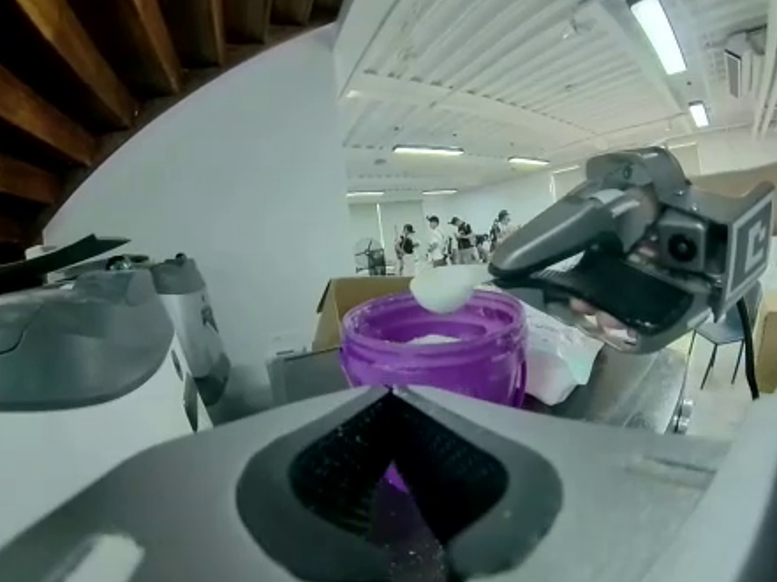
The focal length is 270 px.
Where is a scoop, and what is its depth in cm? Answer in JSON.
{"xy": [444, 291], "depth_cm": 17.0}
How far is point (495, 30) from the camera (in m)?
1.573
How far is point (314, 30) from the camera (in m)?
1.302
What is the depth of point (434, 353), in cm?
16.5
